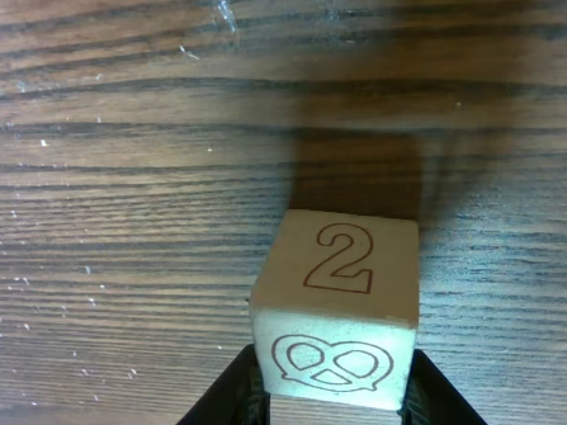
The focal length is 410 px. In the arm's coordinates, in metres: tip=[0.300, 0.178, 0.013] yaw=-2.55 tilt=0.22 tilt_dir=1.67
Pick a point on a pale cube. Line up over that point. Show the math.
Pale cube: pixel (339, 302)
Spot straight below the gripper: (345, 369)
Offset right in the image ≈ -0.001 m
Offset up in the image ≈ 0.029 m
Image right, in the arm's axes = (cos(yaw), sin(yaw)) = (cos(-2.55), sin(-2.55)) = (-0.830, -0.558)
Image up, in the arm's axes = (-sin(yaw), cos(yaw)) = (0.558, -0.830)
Move = offset right · image right + offset up · image up = -0.001 · (-0.830, -0.558) + 0.029 · (0.558, -0.830) = (0.017, -0.024) m
New position = tip + move = (0.300, 0.178) + (0.017, -0.024) = (0.317, 0.154) m
Distance to move = √(0.017² + (-0.024)²) = 0.029 m
Lined up before the move (within 0.02 m)? 0.029 ≥ 0.02, so no
